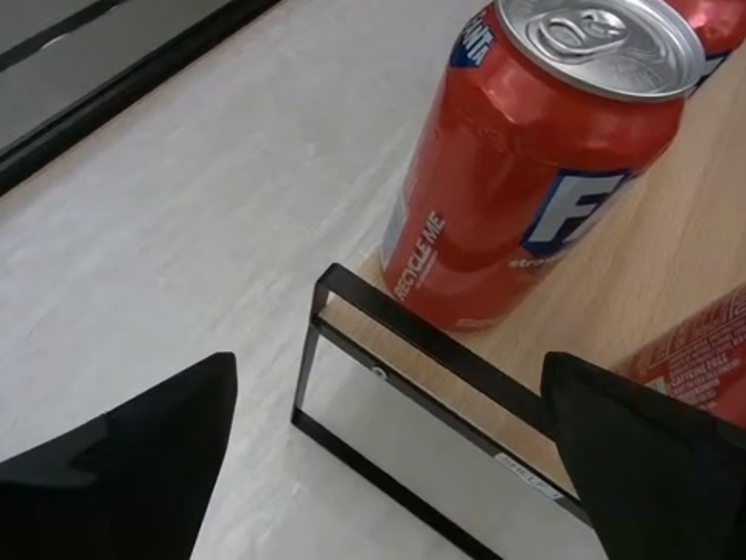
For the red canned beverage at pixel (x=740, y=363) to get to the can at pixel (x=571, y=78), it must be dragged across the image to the left.
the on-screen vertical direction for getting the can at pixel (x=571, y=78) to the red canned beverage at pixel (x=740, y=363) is down
